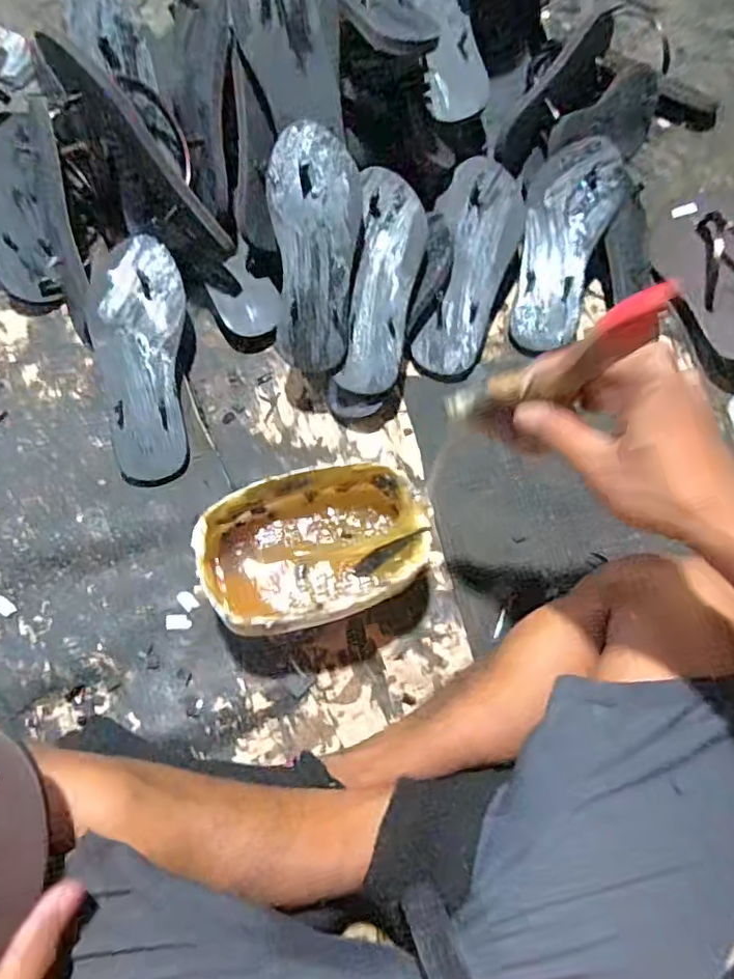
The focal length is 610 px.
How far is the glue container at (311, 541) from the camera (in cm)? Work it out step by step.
Edge pixels: (197, 576), (429, 518)
Physical size across the view: about 21.8 cm
Apparent size = sqrt((429 - 197)^2 + (576 - 518)^2) = 239 px
Depth = focal length * physical size / apparent size = 610 * 21.8 / 239 = 55.6 cm
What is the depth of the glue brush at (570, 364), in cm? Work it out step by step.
Edge pixels: (450, 418), (677, 291)
Physical size across the view: about 15.5 cm
Apparent size = sqrt((677 - 450)^2 + (418 - 291)^2) = 260 px
Depth = focal length * physical size / apparent size = 610 * 15.5 / 260 = 36.4 cm
